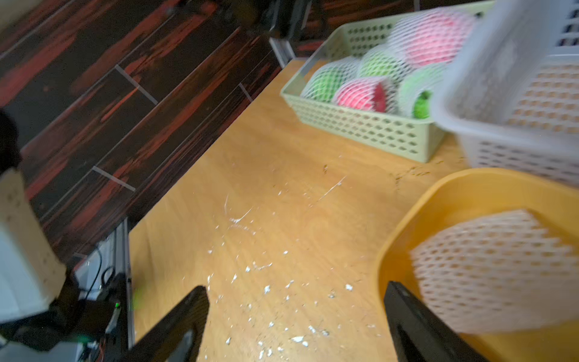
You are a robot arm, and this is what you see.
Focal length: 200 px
Would the green basket @ [409, 137] be too far for the gripper if its fingertips can move just 100 millimetres? Write 1 for yes and 0 for no.
1
in the image, relative to the green basket @ [409, 137], is the white basket @ [505, 101] left or right?
Right
Express, in the camera's frame, the shift needed to bring the green basket @ [409, 137] to the location of the yellow tub @ [475, 192]: left/right, up/down, forward/back. Answer in mm.
Right by 27 millimetres / down by 61 millimetres / back by 64 millimetres
fingertips past the white basket @ [505, 101] after moving the gripper 100 millimetres forward? Write 1 for yes and 0 for no.
0
Vertical direction only, in the image: which way is the yellow tub @ [475, 192] from the white basket @ [505, 101], up or down?
Down
